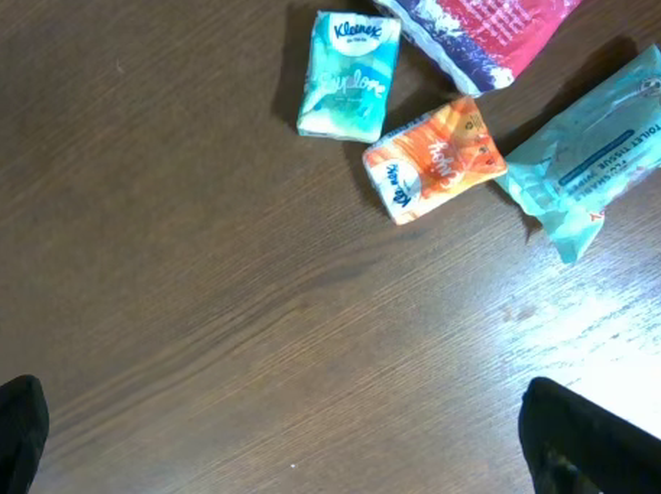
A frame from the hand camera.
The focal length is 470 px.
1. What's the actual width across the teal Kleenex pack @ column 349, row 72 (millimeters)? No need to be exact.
~52 mm.
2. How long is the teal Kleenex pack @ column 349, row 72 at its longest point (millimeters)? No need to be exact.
~75 mm.
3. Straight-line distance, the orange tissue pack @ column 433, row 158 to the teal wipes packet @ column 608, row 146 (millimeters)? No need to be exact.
~100 mm.
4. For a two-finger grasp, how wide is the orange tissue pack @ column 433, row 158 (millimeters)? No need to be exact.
~52 mm.
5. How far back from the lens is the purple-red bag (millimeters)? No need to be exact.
~252 mm.
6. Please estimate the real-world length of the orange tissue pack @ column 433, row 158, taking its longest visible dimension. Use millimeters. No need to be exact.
~74 mm.
